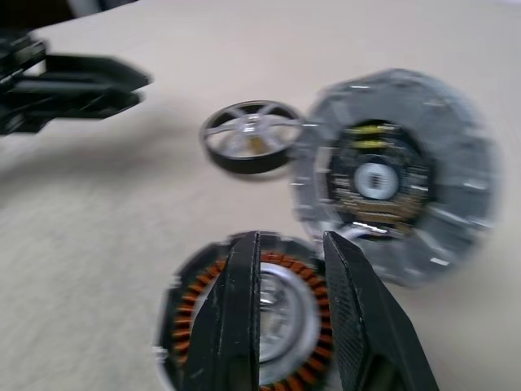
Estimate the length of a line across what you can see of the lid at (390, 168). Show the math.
Real size: about 8.4 cm
Opposite edges: (307, 122), (489, 223)
Apparent size = sqrt((489 - 307)^2 + (223 - 122)^2) = 208 px
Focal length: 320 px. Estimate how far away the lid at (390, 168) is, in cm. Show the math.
Distance = focal length * real size / apparent size = 320 * 8.4 / 208 = 12.9 cm
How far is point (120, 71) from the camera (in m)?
0.223
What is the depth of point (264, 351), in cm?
13.2
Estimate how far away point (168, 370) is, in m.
0.130
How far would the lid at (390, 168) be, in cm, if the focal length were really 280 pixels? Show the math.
Distance = focal length * real size / apparent size = 280 * 8.4 / 208 = 11.3 cm
